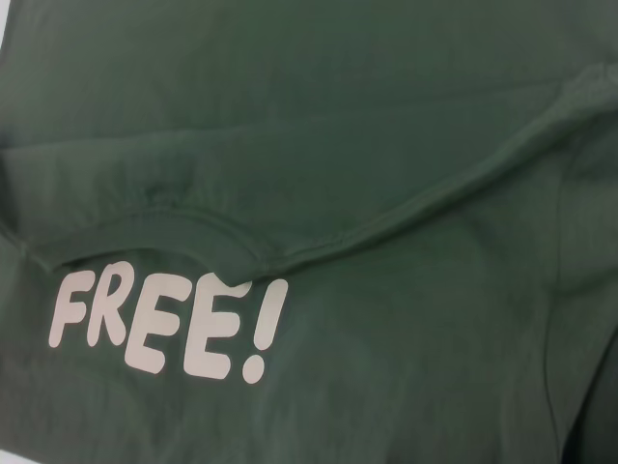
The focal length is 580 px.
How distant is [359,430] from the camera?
0.789ft

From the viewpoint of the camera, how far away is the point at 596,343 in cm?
20.5

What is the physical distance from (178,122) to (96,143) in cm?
8.0

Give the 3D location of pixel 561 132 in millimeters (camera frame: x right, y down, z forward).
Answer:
(98, -40, 235)

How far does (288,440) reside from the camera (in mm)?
257

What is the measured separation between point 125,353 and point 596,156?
0.26m

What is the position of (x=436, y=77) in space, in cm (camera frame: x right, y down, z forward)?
(5.7, -7.3, 27.7)

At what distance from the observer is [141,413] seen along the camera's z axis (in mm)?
307

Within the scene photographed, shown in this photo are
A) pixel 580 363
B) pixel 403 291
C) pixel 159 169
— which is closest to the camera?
pixel 580 363

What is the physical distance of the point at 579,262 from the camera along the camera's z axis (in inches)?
8.52

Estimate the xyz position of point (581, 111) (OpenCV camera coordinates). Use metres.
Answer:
(0.105, -0.048, 0.233)

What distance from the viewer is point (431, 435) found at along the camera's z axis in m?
0.23

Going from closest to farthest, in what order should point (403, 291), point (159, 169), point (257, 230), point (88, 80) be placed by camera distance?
point (403, 291)
point (257, 230)
point (159, 169)
point (88, 80)

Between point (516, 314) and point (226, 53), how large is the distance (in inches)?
9.59

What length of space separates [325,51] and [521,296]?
17.4 cm

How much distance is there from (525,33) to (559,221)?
9.0cm

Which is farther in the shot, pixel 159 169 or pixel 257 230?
pixel 159 169

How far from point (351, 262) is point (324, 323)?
0.03m

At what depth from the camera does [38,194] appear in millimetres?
431

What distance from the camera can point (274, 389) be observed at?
26.9 cm

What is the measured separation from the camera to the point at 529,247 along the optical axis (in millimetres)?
227

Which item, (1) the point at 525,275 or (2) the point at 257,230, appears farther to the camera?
(2) the point at 257,230

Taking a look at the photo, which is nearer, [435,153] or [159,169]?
[435,153]
